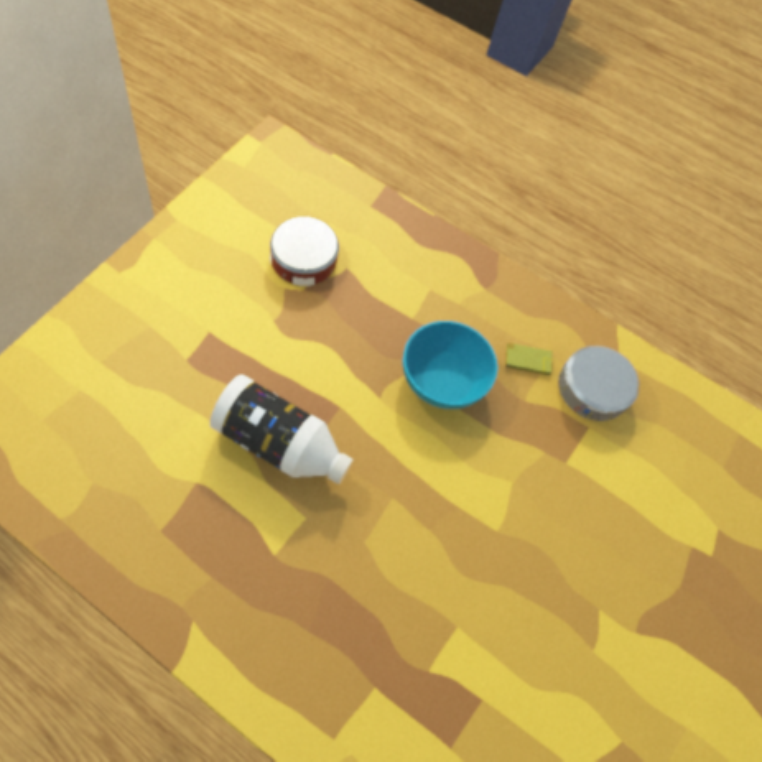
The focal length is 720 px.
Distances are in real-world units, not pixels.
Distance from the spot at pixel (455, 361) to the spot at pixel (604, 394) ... 17.1 cm
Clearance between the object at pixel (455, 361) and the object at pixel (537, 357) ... 3.3 cm
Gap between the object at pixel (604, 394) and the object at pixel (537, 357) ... 0.9 cm
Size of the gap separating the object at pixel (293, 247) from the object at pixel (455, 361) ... 13.7 cm
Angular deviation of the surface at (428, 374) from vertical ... 90 degrees
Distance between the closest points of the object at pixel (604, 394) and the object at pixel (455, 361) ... 8.4 cm
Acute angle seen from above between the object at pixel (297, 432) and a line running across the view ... 29 degrees
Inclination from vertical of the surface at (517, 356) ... 89 degrees
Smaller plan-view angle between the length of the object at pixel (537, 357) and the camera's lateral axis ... 8 degrees
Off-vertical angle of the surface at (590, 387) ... 89 degrees
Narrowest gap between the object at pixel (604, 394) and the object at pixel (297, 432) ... 26.8 cm
